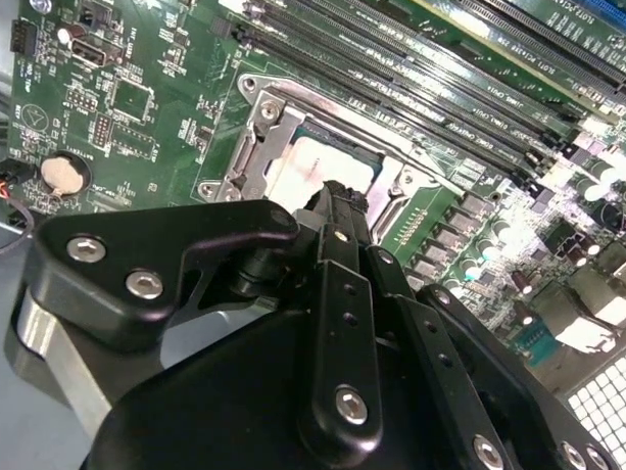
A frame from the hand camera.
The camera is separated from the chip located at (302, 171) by 18.3 centimeters.
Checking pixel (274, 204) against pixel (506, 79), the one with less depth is pixel (274, 204).
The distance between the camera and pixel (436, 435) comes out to 6.9 centimeters.
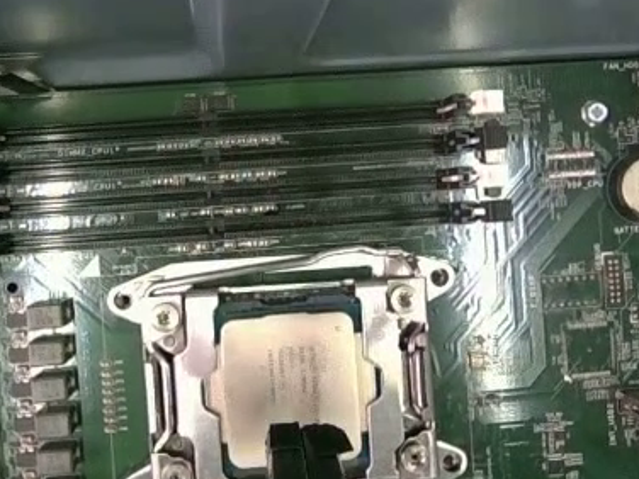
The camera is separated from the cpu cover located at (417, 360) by 20.2 centimeters.
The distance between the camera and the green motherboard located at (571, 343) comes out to 21.4 centimeters.
